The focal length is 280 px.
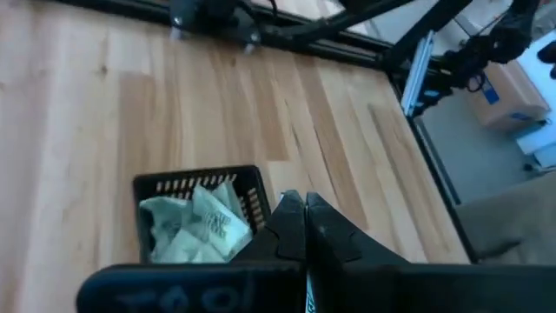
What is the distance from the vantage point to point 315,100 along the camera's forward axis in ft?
1.491

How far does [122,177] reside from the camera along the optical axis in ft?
0.894

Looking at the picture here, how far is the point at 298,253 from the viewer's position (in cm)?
6.5

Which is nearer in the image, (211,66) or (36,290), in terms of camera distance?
(36,290)

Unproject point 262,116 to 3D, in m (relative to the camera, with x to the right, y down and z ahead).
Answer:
(-0.024, -0.059, 0.389)

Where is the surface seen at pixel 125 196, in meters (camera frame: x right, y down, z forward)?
(-0.147, 0.035, 0.266)

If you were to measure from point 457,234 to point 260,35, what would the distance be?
0.452 metres

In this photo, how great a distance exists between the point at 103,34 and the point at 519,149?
3.256 m

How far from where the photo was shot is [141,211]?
0.214m

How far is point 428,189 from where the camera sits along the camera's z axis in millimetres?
477

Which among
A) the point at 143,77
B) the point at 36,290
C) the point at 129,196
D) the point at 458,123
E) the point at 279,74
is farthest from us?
the point at 458,123

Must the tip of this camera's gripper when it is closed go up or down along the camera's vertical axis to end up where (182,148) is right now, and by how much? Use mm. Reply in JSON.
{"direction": "up", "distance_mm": 31}

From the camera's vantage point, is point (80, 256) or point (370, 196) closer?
point (80, 256)

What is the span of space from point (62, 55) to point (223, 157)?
205 millimetres

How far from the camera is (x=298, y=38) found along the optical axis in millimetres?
472

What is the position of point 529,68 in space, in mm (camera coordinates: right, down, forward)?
(2152, -784, 2404)

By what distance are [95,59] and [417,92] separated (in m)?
0.533

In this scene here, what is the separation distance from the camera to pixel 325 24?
0.462 metres

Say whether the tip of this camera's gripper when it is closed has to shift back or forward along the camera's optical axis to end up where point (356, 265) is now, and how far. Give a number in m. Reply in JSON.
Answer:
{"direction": "back", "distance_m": 0.051}

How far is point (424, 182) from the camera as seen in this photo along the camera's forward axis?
0.483m

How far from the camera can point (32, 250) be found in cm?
21.8

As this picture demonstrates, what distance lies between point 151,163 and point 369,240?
0.890 feet

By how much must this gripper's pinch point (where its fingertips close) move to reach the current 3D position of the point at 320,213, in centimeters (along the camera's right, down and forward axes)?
(0.3, -0.2, -2.0)

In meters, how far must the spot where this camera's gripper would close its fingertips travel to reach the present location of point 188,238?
0.154

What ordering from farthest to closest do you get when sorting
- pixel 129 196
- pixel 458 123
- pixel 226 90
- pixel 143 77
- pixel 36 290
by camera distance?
pixel 458 123 → pixel 226 90 → pixel 143 77 → pixel 129 196 → pixel 36 290

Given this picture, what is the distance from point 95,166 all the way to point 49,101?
0.083m

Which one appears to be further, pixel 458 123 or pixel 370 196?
pixel 458 123
